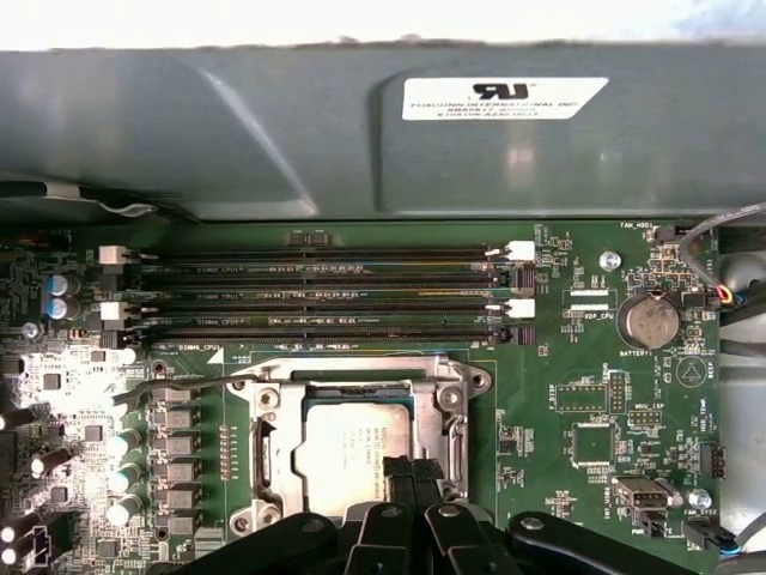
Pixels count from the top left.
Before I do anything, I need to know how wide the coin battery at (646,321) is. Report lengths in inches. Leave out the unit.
0.9
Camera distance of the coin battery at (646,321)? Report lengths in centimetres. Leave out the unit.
18.0
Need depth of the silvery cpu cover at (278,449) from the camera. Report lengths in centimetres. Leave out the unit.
17.8
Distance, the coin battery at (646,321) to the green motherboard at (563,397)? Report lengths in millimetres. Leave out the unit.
43
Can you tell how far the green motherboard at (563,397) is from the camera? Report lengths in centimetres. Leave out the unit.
18.6
